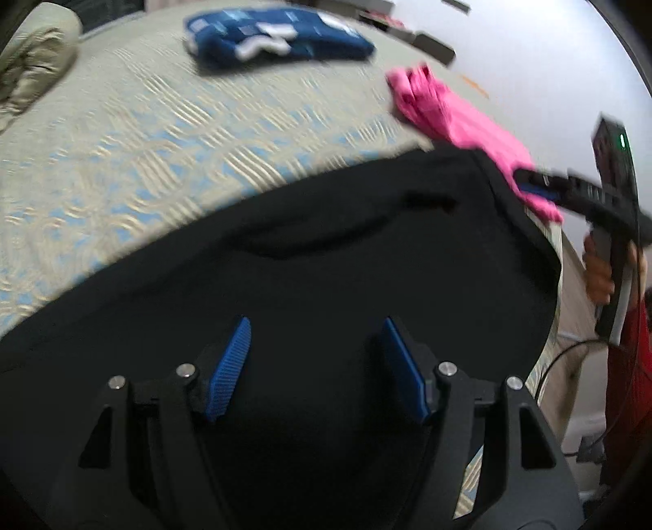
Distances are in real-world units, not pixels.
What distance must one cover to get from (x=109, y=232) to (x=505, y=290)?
315 mm

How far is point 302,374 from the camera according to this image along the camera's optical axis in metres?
0.115

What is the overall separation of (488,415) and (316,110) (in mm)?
287

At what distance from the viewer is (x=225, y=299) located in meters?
0.129

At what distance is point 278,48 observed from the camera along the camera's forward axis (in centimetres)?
23.5

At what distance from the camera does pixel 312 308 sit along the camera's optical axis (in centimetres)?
13.5

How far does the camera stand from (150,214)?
0.505 feet

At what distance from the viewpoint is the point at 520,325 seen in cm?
14.5

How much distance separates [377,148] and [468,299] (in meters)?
0.167

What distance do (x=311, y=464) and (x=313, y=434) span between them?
0.017 metres

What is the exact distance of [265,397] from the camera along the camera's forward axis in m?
0.106

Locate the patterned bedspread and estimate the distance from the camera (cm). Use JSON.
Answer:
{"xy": [122, 138], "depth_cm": 17.6}

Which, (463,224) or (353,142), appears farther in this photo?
(353,142)

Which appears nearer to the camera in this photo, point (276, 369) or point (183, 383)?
point (183, 383)

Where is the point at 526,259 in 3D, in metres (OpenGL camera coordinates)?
(0.201, 0.000, -0.178)

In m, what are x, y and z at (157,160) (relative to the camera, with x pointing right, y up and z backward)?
(-0.139, 0.086, -0.173)

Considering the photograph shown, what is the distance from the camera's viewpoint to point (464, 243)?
172mm

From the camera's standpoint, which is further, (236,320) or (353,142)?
(353,142)
